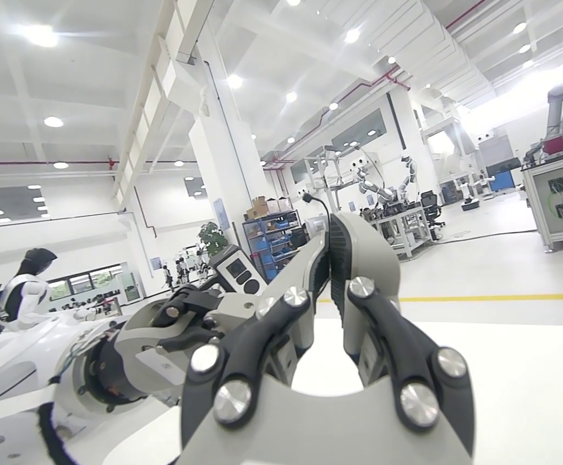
Relative to the camera, point (425, 79) sits at a depth of 522 centimeters.
Point (281, 178) sits 762 centimeters from the camera.
From point (515, 165) to point (281, 178) it is 606 centimeters.
The camera sees point (515, 165) at a depth of 466 centimeters.
The segment joining point (537, 87) and point (425, 79) has a length of 252 centimeters.
From where the picture was taken, point (537, 87) is about 453 centimeters away.
